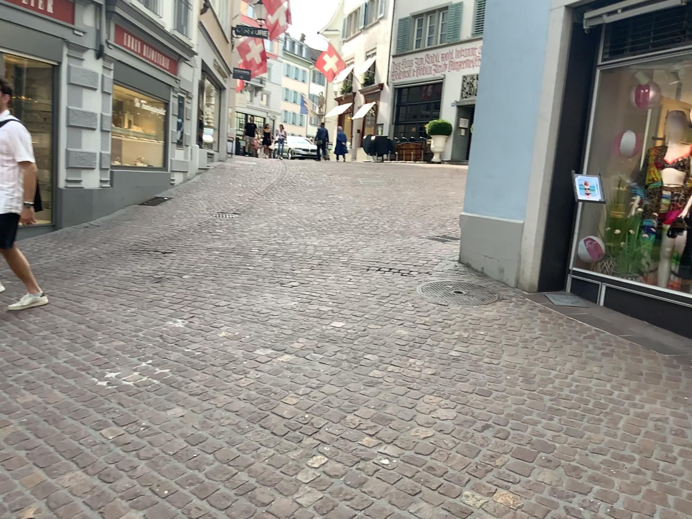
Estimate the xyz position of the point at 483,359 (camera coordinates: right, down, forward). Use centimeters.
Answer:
(93, 65, 372)

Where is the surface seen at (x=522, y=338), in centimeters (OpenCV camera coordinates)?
(132, 57, 418)

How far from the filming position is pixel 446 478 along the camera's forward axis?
92.4 inches

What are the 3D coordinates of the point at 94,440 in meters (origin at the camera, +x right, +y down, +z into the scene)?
(-1.14, 0.84, 2.67)

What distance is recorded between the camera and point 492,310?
484 centimetres

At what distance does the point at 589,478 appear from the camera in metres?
2.38

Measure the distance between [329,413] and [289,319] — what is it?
1.62 m

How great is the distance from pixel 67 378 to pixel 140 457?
115 centimetres

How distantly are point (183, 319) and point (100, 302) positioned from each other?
3.06ft

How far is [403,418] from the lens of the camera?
113 inches

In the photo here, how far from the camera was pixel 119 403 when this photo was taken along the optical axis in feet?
10.0

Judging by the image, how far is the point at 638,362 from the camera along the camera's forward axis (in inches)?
149

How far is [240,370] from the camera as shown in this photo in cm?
349

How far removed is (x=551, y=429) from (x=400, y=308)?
2122 millimetres

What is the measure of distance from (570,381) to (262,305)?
2.48 m

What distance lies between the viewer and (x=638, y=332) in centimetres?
448

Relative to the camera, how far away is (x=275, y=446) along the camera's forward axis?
103 inches

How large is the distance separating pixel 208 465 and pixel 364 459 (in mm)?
672
